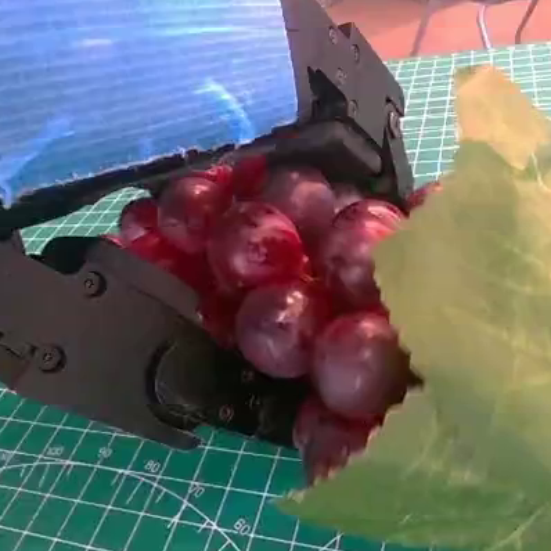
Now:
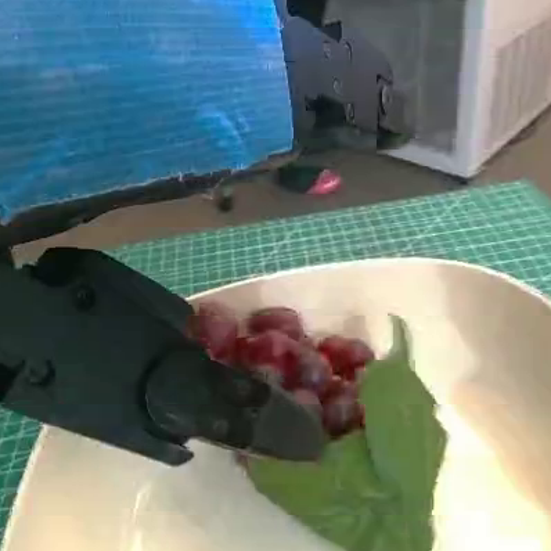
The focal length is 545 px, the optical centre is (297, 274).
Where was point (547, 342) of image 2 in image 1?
out of view
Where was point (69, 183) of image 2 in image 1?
on the gripper
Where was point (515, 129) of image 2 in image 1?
out of view
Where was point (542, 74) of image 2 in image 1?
out of view
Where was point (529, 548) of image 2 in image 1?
out of view
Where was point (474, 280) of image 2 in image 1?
out of view
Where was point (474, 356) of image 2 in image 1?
out of view
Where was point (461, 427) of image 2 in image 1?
out of view
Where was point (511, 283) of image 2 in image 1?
out of view
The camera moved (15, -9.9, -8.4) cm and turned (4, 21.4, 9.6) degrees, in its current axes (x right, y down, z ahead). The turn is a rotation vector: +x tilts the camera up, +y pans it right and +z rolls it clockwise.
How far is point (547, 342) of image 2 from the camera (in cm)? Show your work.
Same point in image 1: out of view, so can't triangulate
Depth by eye ≈ 23.5 cm
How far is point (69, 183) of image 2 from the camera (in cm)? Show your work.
Same point in image 1: it moves with the camera, so can't triangulate
Depth by eye ≈ 6.0 cm
